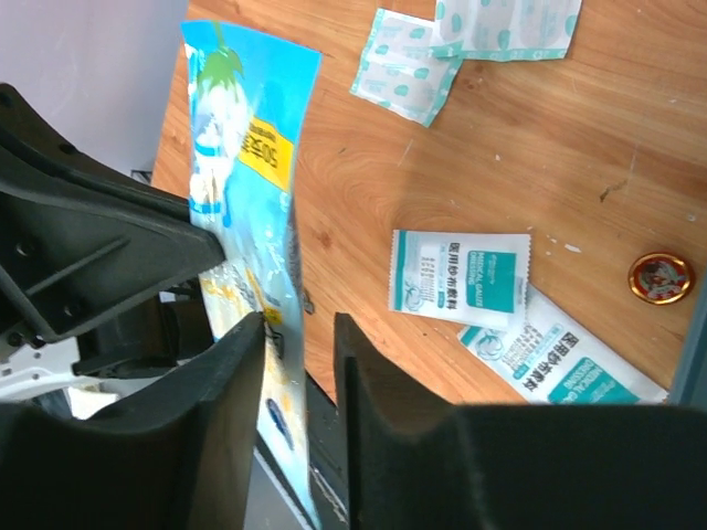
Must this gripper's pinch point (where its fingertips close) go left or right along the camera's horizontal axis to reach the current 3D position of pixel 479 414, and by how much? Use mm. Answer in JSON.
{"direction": "right", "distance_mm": 26}

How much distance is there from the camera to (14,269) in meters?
0.170

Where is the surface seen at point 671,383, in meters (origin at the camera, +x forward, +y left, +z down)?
(0.219, -0.139, 0.052)

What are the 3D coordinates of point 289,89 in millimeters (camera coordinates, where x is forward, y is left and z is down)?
(94, 13, -35)

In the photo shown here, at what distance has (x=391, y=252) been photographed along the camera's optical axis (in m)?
0.357

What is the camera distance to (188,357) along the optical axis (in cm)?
46.3

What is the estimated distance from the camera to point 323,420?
0.416 meters

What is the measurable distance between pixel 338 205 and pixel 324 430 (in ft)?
0.639

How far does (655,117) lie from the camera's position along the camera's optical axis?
241 mm

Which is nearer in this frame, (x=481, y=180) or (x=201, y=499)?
(x=201, y=499)

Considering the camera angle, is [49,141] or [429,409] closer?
[429,409]

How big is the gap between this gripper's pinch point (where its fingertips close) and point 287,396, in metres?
0.024

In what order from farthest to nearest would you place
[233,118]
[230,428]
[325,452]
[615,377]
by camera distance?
[325,452] > [615,377] > [233,118] > [230,428]

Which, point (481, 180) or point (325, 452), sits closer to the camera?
point (481, 180)

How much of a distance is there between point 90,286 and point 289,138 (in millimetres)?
132

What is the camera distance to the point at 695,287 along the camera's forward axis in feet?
0.767

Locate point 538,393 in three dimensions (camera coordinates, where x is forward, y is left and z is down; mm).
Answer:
(285, -107, 75)

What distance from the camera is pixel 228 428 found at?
88mm

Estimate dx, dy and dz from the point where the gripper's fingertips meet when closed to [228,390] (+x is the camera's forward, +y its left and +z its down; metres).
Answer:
(-0.061, 0.006, 0.005)

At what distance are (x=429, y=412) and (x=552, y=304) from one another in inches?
9.04

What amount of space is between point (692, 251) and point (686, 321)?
34 mm

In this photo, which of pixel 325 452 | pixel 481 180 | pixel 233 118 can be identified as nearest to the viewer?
pixel 233 118

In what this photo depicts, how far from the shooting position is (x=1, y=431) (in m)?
0.031

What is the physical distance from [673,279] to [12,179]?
11.15 inches

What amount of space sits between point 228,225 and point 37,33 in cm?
54.4

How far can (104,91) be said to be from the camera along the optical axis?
0.587 metres

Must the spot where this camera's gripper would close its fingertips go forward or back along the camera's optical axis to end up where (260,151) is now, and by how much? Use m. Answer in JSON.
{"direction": "back", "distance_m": 0.038}
